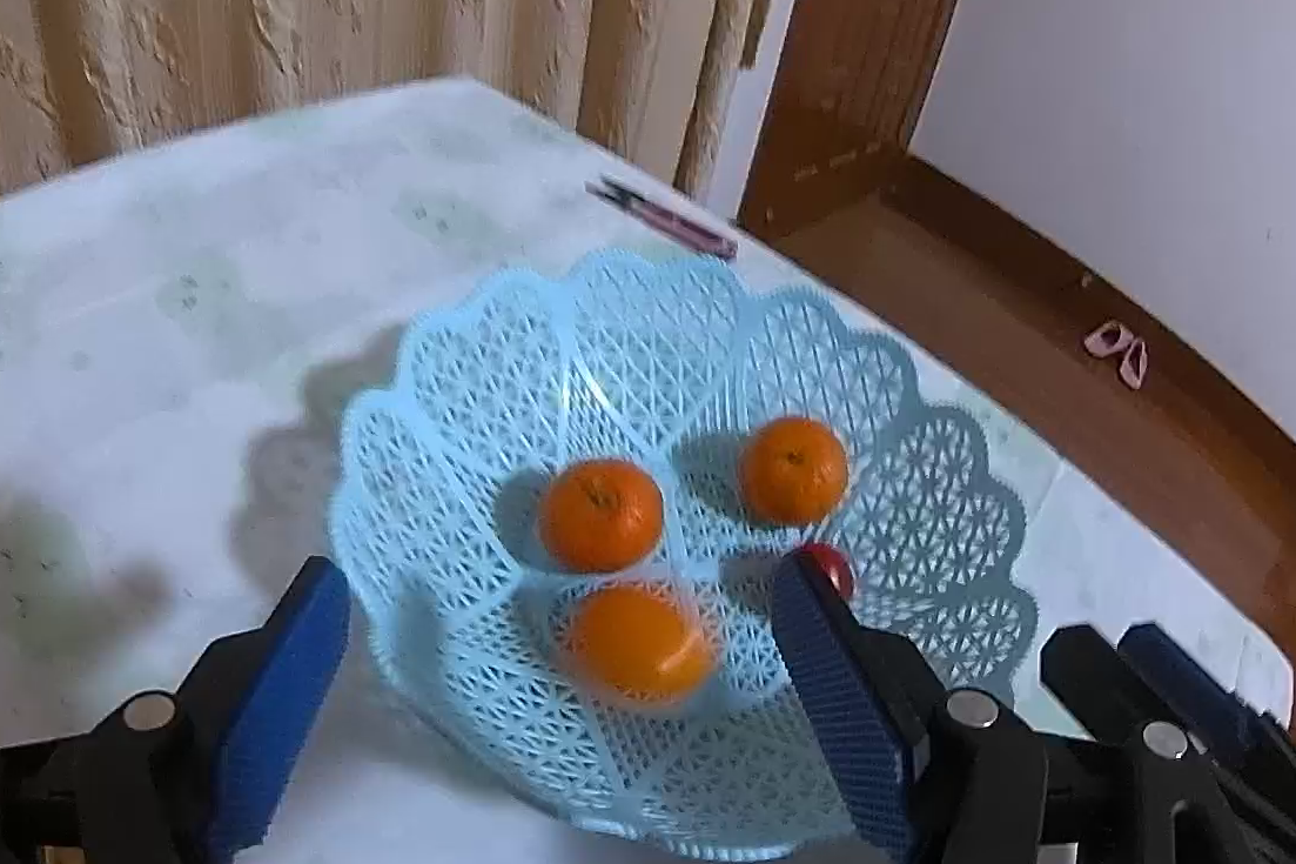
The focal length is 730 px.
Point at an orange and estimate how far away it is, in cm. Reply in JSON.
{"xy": [603, 514], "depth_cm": 21.3}
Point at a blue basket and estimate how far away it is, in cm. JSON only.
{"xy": [662, 366], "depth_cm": 28.2}
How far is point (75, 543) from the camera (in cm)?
20.9
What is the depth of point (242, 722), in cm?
7.1
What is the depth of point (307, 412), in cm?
27.0
